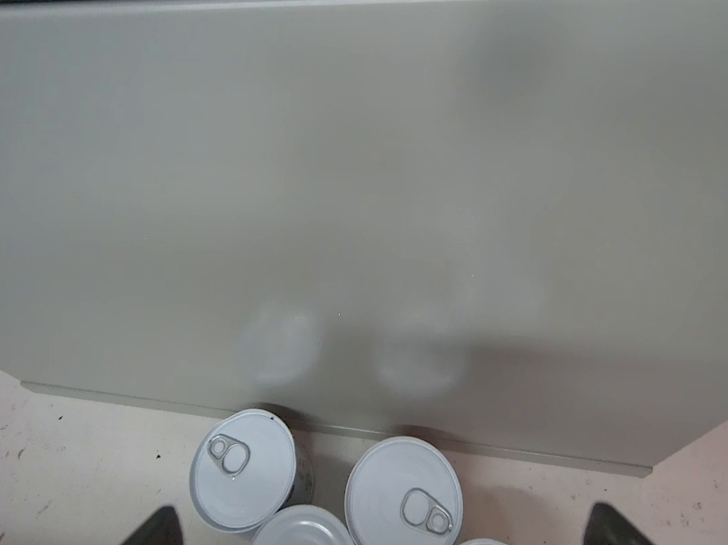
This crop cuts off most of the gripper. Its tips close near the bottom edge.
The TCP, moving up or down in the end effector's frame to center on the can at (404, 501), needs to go 6 inches down.
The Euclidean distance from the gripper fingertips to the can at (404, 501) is 8 inches.
